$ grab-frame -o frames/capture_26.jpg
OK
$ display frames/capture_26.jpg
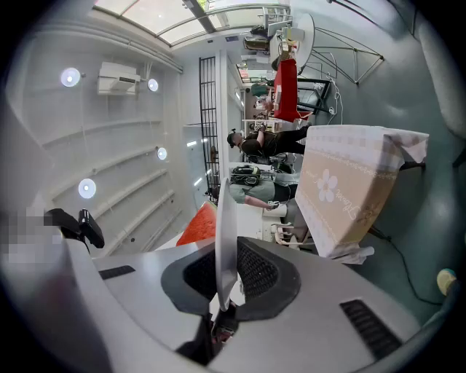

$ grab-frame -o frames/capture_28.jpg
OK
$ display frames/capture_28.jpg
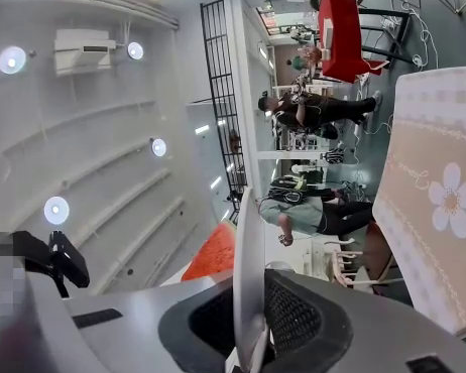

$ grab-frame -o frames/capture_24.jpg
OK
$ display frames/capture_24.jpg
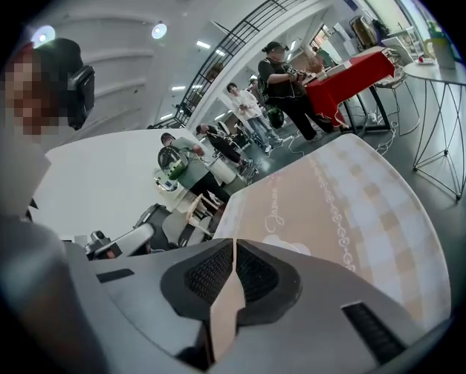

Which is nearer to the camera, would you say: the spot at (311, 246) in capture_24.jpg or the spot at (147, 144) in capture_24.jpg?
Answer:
spot at (311, 246) in capture_24.jpg
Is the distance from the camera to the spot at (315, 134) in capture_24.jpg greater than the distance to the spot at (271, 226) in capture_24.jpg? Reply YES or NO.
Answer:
YES
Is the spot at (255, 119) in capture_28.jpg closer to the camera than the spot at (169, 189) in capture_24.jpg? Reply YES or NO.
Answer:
NO
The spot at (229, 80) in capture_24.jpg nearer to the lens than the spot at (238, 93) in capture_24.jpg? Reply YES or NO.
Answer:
NO
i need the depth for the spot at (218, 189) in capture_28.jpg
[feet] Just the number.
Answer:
22.6
